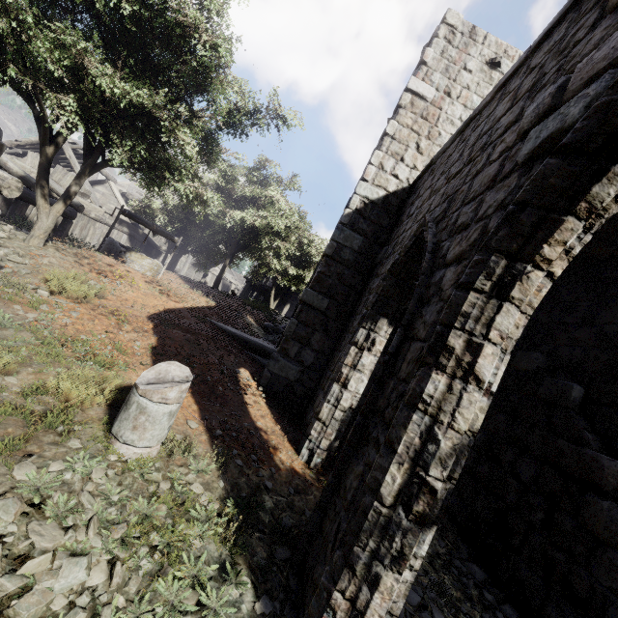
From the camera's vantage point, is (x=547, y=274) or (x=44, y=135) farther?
(x=44, y=135)

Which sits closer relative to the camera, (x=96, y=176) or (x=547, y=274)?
(x=547, y=274)

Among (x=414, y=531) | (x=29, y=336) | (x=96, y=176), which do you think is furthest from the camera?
(x=96, y=176)

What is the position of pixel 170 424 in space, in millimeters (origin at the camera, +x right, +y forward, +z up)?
(-1562, 3482, -1300)

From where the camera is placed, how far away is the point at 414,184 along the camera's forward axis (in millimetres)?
7074

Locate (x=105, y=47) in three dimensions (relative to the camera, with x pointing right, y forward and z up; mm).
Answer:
(-4425, 6727, 5686)

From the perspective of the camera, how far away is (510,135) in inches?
124

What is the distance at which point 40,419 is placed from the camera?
316 centimetres

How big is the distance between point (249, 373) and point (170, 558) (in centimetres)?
462

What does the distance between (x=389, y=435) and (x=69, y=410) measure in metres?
3.48

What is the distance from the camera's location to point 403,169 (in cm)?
746

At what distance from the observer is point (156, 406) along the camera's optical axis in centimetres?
323

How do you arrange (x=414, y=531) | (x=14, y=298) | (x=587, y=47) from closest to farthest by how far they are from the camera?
(x=414, y=531) < (x=587, y=47) < (x=14, y=298)

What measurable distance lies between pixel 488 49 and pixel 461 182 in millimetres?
6765

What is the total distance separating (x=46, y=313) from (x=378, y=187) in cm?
708

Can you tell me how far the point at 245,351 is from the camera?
855cm

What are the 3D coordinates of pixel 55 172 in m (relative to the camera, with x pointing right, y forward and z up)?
(-12.93, 15.76, 6.97)

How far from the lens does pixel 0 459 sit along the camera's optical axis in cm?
259

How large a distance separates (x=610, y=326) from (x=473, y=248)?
12.2 ft

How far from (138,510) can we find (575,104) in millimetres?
4695

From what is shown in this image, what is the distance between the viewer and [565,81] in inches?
97.6

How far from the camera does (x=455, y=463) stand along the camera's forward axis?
7.32 feet

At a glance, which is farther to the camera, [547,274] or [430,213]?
[430,213]
